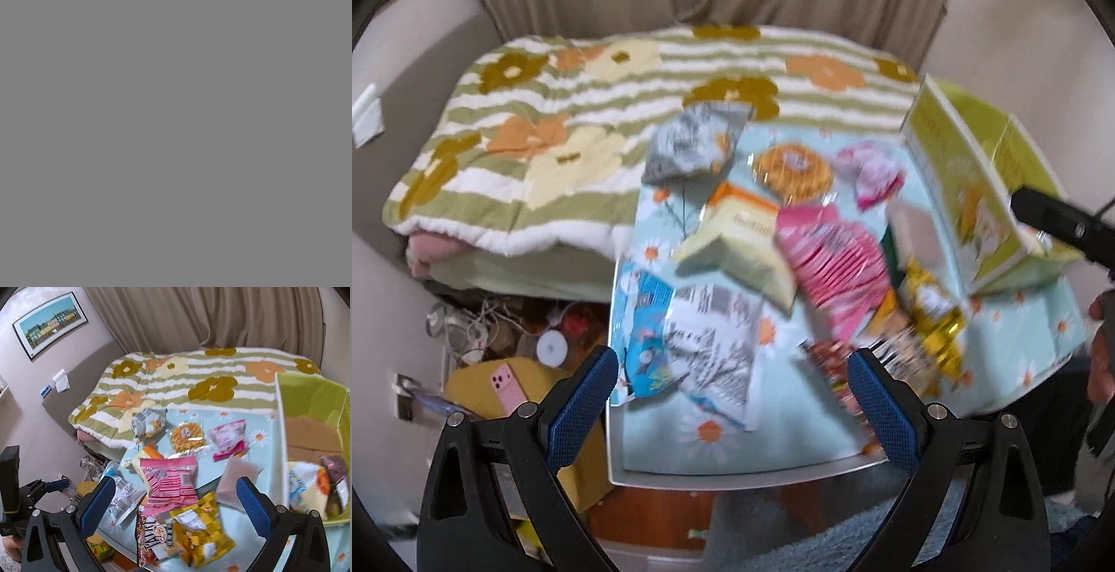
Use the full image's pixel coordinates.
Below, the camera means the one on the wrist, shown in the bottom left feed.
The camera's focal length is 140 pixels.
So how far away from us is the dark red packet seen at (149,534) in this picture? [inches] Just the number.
7.2
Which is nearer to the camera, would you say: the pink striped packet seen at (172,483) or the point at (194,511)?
point at (194,511)
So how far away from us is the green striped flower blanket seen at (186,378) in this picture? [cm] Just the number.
92.7
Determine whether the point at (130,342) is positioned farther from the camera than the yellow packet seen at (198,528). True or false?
true
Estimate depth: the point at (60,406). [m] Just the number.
0.931
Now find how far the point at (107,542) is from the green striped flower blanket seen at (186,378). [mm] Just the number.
953
